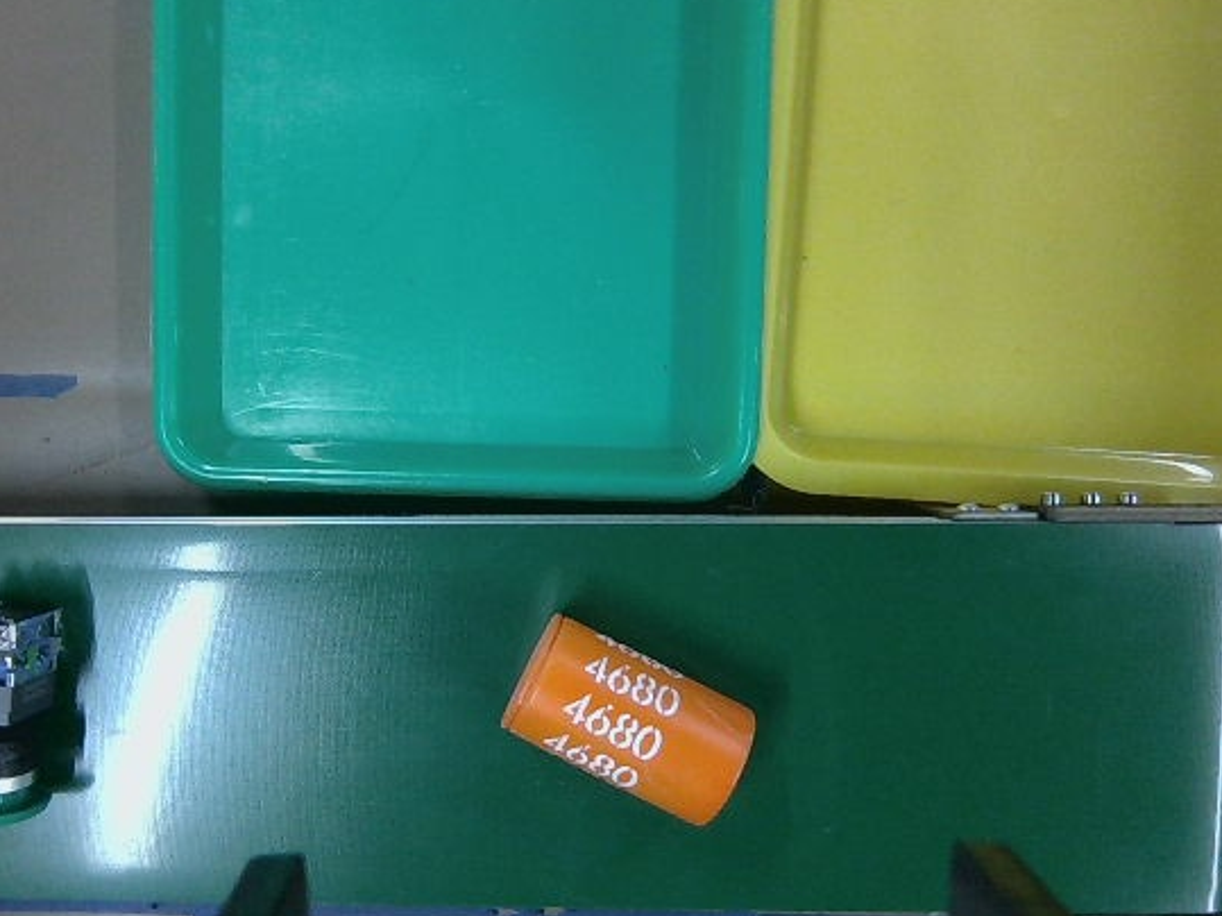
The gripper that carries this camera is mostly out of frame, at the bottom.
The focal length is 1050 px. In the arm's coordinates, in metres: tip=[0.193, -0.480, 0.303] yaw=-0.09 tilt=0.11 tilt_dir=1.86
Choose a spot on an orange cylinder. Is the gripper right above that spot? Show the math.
Orange cylinder: pixel (592, 701)
Going straight down, the gripper lands at: (604, 643)
Offset right in the picture ≈ -0.005 m
Offset up in the picture ≈ -0.020 m
Picture right, in the arm's axes = (cos(yaw), sin(yaw)) = (cos(-0.09), sin(-0.09)) = (0.996, -0.090)
Picture up, in the arm's axes = (-sin(yaw), cos(yaw)) = (0.090, 0.996)
Move = offset right × picture right + offset up × picture up = -0.005 × (0.996, -0.090) + (-0.020) × (0.090, 0.996) = (-0.007, -0.019) m
New position = tip + move = (0.193, -0.480) + (-0.007, -0.019) = (0.186, -0.499) m
Distance to move = √((-0.007)² + (-0.019)²) = 0.02025 m
Lined up (within 0.02 m)? 0.02025 ≥ 0.02, so no
